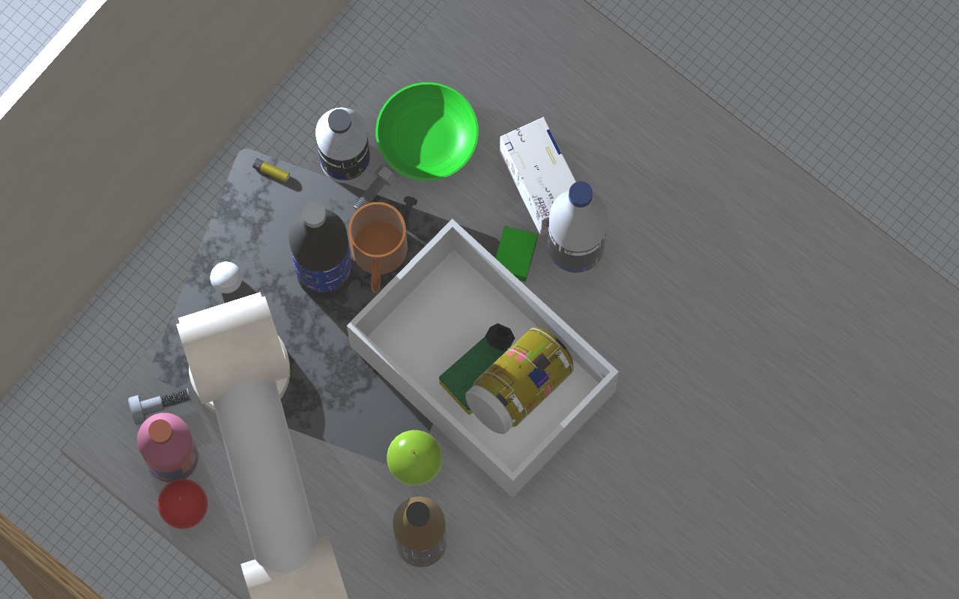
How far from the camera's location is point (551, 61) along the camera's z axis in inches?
186.89

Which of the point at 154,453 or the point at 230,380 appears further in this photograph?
the point at 154,453

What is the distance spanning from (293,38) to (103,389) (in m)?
0.64

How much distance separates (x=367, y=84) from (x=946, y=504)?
145.4 centimetres

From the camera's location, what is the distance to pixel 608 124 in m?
4.72

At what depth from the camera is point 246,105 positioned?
5.57 m

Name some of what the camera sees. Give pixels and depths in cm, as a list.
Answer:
- bolt (377,186): 468.5 cm

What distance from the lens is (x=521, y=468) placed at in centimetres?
448.8

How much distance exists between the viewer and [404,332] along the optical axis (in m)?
4.65

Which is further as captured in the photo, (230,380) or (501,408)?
(501,408)

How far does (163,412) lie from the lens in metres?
4.51

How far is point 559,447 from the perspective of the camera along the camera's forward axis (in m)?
4.60

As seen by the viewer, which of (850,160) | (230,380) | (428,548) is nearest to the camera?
(230,380)

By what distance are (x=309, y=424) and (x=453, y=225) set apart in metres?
0.33

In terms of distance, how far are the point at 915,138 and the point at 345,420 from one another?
1391 millimetres

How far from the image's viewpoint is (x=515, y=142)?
4.64 meters

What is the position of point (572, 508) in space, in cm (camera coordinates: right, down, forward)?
(12.4, 27.7, 459.8)

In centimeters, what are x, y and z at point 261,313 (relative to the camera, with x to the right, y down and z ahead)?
(-25.8, 1.6, 409.8)
